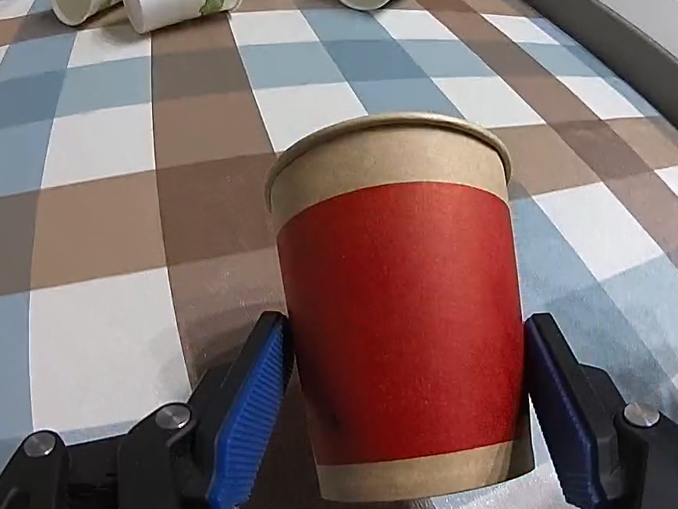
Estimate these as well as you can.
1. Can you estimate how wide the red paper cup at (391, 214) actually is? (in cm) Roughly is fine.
5 cm
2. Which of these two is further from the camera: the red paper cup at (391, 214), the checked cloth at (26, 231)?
the checked cloth
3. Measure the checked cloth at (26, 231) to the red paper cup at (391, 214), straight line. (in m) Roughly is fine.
0.18 m
